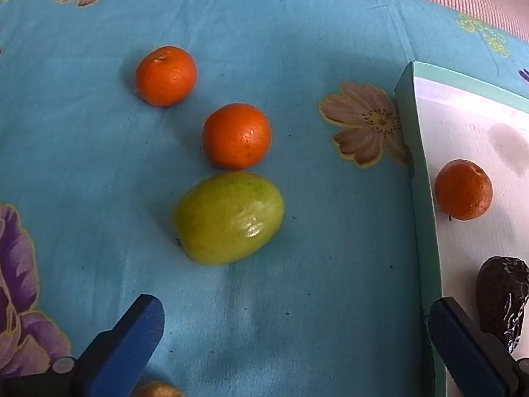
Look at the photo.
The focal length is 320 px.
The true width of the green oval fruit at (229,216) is 0.047 m.
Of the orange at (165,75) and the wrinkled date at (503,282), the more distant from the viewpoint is the orange.
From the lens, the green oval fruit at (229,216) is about 0.125 m away.
